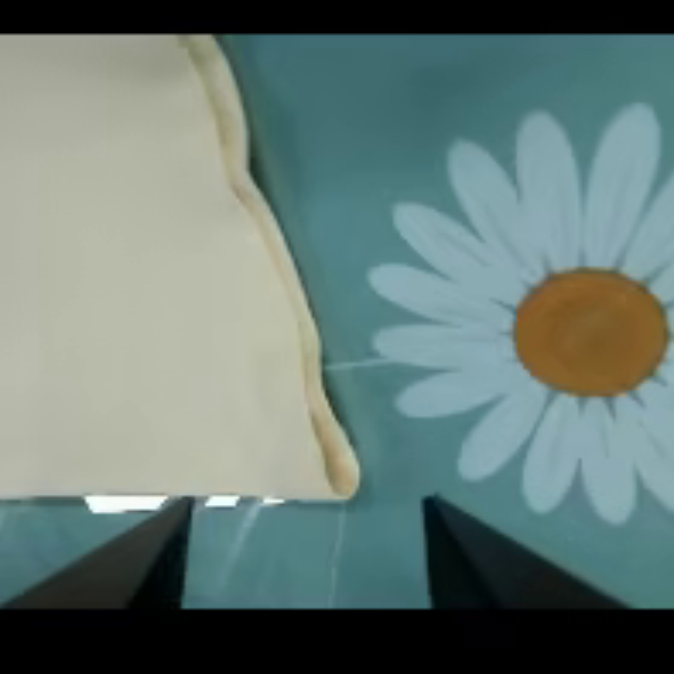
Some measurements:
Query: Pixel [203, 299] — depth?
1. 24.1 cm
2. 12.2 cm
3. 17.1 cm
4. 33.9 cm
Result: 1
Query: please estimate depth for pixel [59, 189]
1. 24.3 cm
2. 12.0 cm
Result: 1
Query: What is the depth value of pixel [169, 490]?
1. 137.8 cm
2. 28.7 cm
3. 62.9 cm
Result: 2
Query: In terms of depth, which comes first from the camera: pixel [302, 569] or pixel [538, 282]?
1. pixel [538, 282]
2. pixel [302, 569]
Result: 1
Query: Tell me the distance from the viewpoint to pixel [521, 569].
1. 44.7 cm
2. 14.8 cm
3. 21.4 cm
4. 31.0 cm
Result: 2
